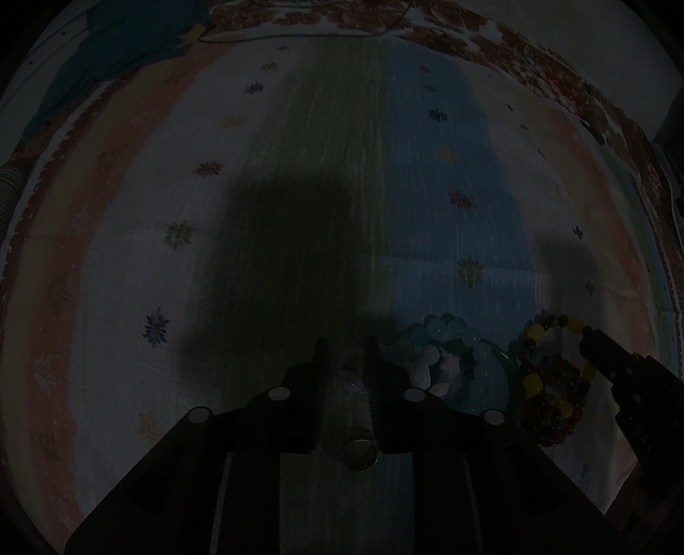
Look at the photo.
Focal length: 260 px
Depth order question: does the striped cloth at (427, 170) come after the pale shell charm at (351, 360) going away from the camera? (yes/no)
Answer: Yes.
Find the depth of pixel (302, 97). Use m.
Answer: About 0.199 m.
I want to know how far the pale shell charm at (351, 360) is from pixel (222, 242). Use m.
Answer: About 0.100 m.
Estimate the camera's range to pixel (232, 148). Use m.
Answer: About 0.168 m.
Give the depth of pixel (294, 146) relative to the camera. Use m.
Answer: About 0.176 m.
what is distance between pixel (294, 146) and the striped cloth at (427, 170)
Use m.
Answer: About 0.104 m.
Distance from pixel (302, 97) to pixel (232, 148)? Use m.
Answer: About 0.089 m.
